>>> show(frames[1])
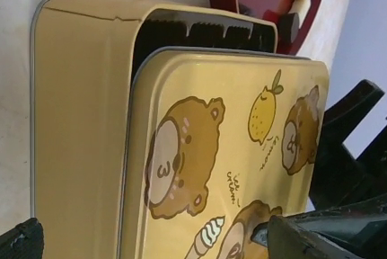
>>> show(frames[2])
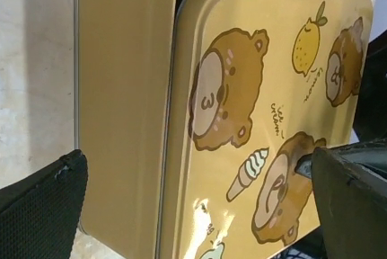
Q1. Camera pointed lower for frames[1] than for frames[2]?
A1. no

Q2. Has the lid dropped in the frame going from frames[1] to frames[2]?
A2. no

